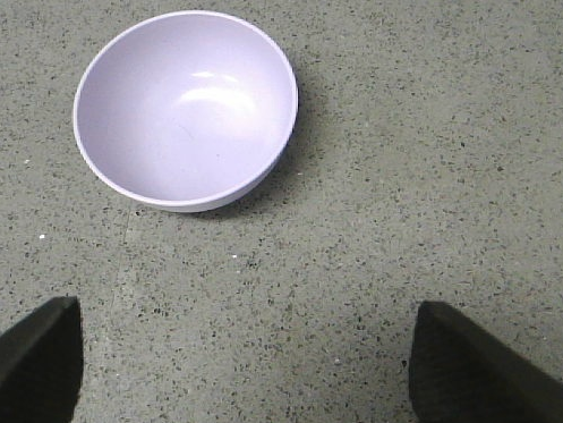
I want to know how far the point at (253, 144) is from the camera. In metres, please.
0.36

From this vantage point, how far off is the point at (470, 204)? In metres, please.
0.36

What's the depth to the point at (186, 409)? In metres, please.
0.32

